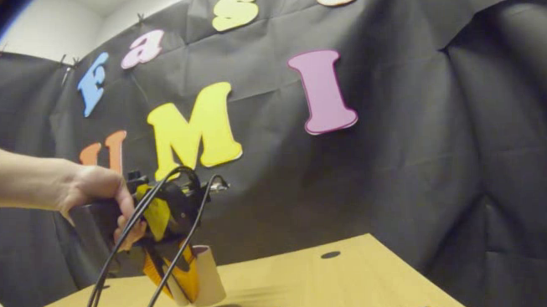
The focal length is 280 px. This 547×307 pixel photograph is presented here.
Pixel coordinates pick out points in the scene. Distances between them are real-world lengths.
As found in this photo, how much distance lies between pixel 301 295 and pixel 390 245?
418mm

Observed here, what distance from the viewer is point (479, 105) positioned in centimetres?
54.1

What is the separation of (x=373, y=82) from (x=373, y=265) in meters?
0.61

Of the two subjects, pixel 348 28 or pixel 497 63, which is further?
pixel 348 28

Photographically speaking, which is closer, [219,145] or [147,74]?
[219,145]

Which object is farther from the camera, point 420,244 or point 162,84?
point 162,84

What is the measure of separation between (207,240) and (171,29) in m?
1.08

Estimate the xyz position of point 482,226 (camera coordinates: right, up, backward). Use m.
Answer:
(0.599, -0.229, -0.581)

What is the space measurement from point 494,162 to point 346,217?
46.6cm

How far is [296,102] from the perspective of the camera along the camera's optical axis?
32.56 inches

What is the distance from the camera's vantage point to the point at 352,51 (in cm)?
80.4

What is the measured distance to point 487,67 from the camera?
48.2 cm

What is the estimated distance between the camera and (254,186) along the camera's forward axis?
826mm

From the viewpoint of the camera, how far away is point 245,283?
564 mm

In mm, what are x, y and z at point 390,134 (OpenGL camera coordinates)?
(338, 72, -735)

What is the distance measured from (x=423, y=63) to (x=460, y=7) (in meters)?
0.25

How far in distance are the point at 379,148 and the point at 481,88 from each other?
358 millimetres

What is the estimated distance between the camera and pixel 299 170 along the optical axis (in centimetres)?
80.0

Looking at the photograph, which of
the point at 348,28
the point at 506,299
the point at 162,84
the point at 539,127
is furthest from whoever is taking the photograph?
the point at 162,84

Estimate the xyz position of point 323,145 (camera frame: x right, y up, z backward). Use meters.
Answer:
(0.147, 0.029, -0.788)

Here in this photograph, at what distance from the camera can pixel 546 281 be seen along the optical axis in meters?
0.30

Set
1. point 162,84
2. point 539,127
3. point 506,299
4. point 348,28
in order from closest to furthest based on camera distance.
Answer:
1. point 539,127
2. point 506,299
3. point 348,28
4. point 162,84

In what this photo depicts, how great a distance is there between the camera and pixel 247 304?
1.436ft
